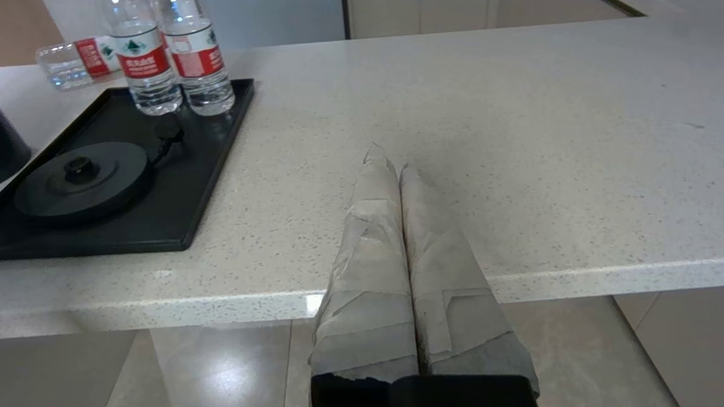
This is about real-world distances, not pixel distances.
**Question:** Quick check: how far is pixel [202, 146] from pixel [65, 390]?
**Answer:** 36 inches.

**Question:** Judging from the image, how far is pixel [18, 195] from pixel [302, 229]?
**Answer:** 13 inches.

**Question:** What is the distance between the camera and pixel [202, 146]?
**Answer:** 21 inches.

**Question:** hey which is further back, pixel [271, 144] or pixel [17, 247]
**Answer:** Pixel [271, 144].

